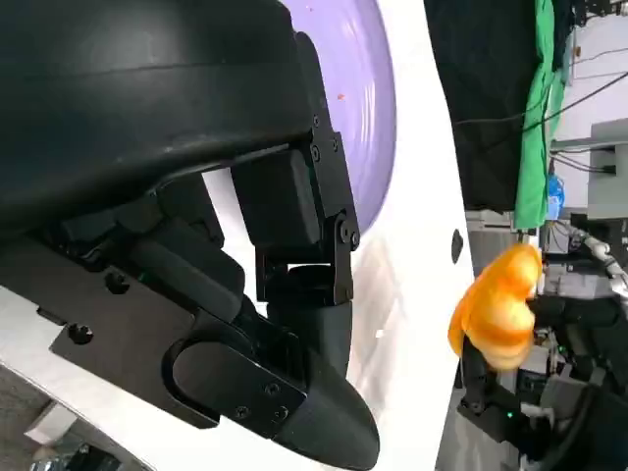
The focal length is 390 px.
The camera sees the point at (235,226) at a depth of 22 centimeters.
The camera sees the point at (83,377) at a depth of 15 centimeters.
The camera sees the point at (365,388) at a depth of 38 centimeters.
